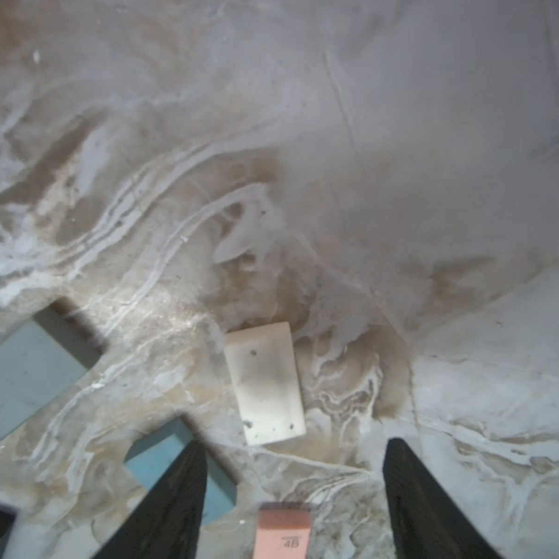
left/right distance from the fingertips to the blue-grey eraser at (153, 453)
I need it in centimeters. left by 5.7
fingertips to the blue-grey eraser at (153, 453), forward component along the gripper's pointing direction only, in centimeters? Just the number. 1.8
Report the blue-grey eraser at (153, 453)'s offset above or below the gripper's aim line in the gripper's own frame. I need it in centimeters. down by 2.4
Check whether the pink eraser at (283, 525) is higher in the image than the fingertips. no
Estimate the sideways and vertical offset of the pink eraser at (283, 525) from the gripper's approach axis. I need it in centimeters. left by 0.7, down by 7.1
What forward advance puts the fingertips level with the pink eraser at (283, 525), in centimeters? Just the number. 1.9
